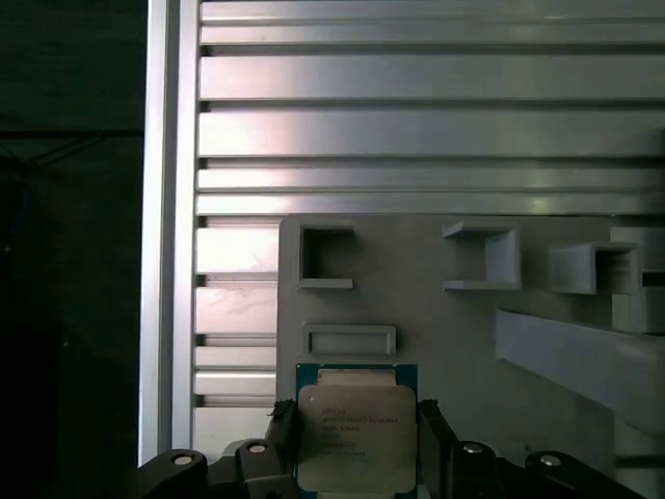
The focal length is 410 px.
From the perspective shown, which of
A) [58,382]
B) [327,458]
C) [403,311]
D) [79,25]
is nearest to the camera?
[327,458]

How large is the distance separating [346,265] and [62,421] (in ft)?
3.85

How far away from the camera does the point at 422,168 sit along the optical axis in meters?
0.28

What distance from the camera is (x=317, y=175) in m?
0.28

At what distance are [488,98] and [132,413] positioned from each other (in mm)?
1150

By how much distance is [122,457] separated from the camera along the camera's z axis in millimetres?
1078

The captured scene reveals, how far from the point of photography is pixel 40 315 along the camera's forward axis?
110.4cm

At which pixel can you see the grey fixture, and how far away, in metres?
[446,313], 0.267 metres

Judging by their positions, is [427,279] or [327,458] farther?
[427,279]

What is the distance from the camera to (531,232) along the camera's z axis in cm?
27.0

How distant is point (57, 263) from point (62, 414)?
15.86 inches

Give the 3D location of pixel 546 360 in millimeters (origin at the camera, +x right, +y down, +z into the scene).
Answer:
(109, 54, 206)

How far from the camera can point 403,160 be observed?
280 mm

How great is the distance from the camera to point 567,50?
0.926ft

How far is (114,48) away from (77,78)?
0.451ft

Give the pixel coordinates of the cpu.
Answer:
(356, 425)

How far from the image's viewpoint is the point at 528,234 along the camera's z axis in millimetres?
270

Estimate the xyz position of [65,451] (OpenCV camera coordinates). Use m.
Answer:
(-0.700, 0.524, 1.079)

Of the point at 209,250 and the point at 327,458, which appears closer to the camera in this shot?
the point at 327,458
